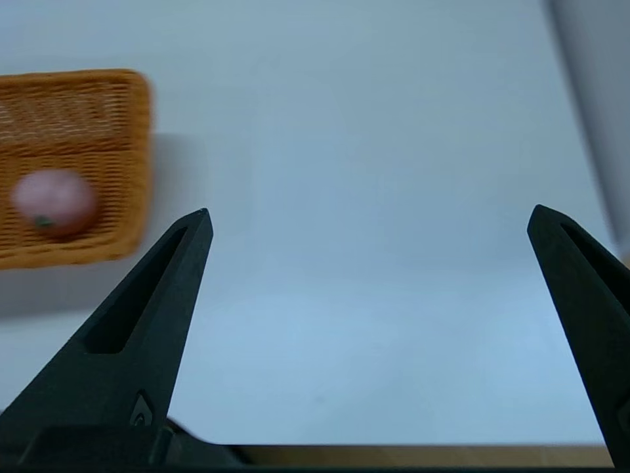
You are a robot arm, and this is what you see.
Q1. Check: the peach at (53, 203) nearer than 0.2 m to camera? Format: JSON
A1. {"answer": false}

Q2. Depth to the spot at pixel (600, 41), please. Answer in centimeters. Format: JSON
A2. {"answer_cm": 54.0}

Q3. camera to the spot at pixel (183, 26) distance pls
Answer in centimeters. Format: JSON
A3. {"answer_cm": 53.5}

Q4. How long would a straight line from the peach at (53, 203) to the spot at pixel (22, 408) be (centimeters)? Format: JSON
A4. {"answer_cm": 35.0}

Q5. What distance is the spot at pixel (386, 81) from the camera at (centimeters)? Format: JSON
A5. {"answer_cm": 54.4}

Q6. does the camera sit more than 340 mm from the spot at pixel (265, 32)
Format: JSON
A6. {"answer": true}

